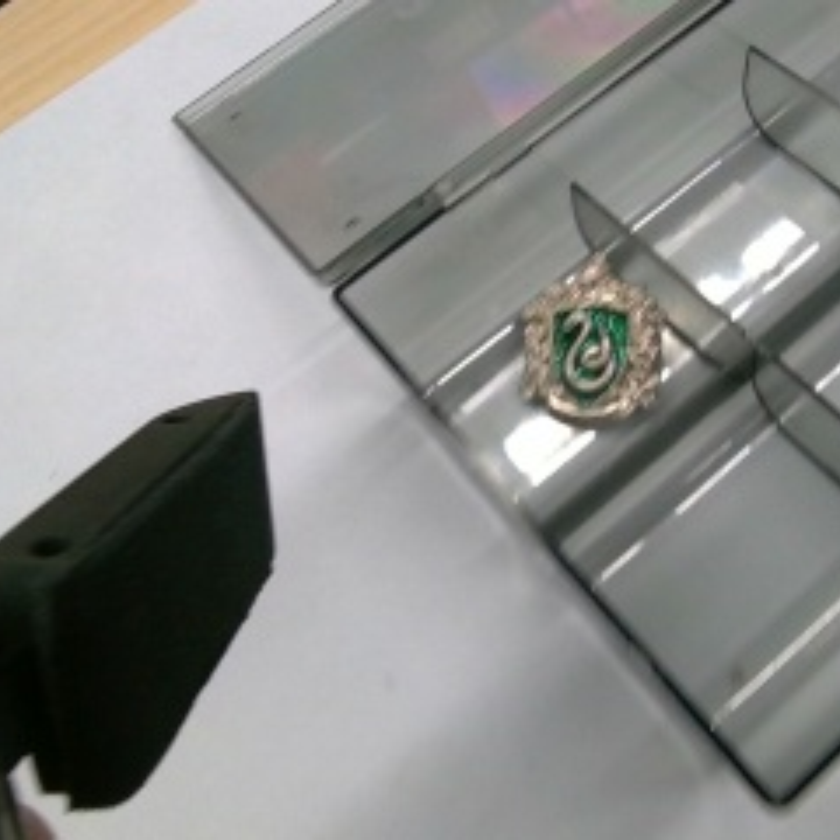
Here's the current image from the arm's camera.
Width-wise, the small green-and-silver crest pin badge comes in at 3.3 cm.
